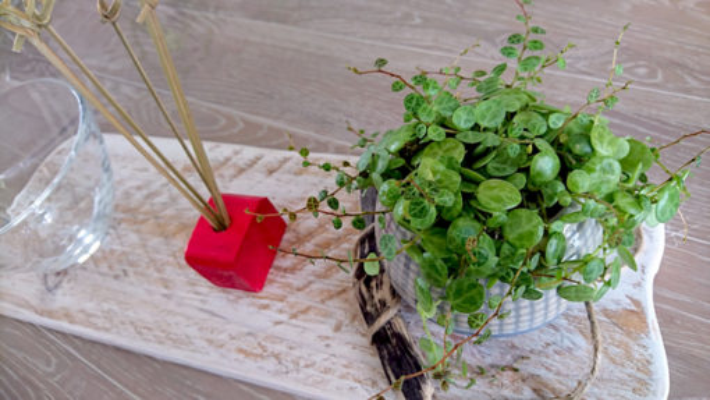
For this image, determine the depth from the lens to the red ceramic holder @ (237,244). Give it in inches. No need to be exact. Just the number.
20

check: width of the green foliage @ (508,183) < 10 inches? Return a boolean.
true

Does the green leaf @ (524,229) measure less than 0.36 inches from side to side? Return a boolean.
false

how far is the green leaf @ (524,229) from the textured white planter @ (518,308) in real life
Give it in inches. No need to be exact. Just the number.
3

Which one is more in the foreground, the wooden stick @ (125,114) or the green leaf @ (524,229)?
green leaf

